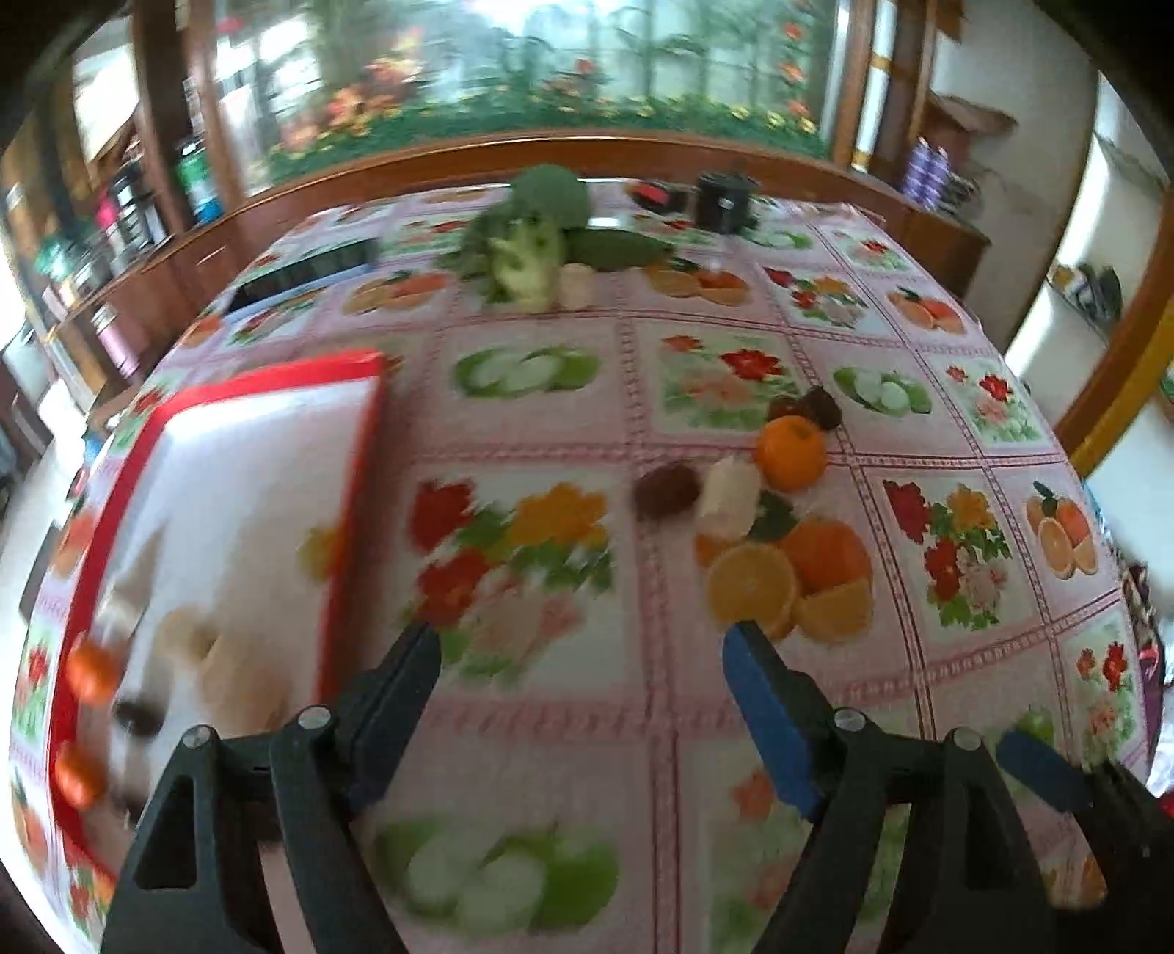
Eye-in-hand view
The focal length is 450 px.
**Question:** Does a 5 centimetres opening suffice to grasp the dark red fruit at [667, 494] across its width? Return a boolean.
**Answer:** true

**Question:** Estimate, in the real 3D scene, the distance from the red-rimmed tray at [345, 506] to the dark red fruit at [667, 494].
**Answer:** roughly 12.9 centimetres

